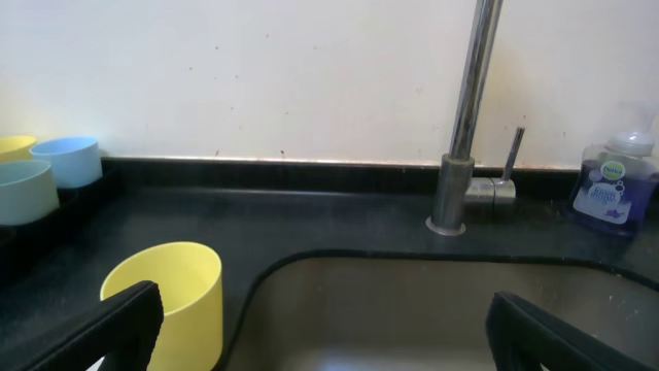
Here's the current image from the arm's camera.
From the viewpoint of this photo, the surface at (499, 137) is 477 millimeters away.
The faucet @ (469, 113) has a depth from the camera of 359 millimeters.
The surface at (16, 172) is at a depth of 393 millimeters.
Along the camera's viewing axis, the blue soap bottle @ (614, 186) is 397 millimeters out.
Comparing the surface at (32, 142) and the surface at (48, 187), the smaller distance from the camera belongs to the surface at (48, 187).
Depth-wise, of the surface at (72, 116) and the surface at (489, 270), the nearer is the surface at (489, 270).
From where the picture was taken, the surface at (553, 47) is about 423 millimeters away.
